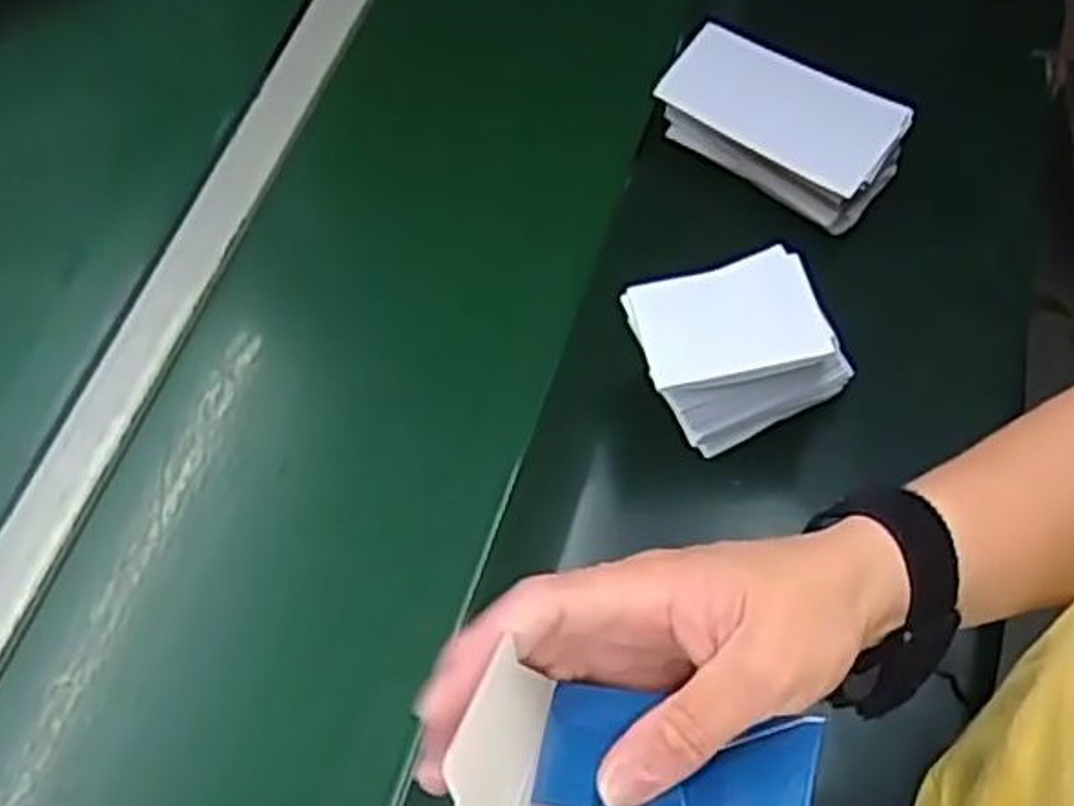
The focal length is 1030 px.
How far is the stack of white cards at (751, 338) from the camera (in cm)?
64.8
